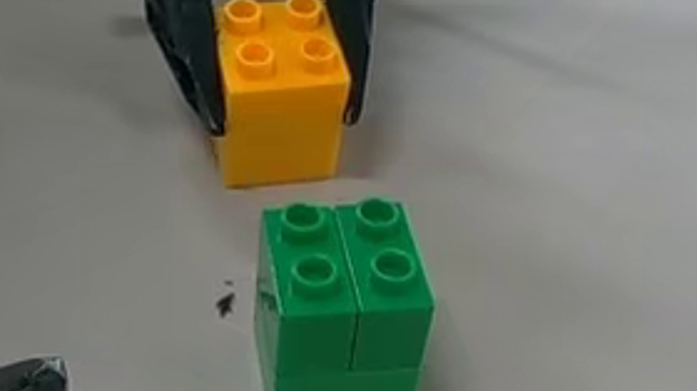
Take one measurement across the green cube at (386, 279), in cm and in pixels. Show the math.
True span: about 3.6 cm
Endpoints: (379, 200), (395, 368)
Span in pixels = sqrt((395 - 379)^2 + (368 - 200)^2) = 169 px
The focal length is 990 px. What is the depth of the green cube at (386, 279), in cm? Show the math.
Distance = focal length * true span / span in pixels = 990 * 3.6 / 169 = 21.1 cm
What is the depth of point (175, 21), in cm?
25.1
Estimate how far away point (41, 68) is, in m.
0.295
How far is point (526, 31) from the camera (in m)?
0.332
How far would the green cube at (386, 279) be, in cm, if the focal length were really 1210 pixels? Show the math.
Distance = focal length * true span / span in pixels = 1210 * 3.6 / 169 = 25.8 cm
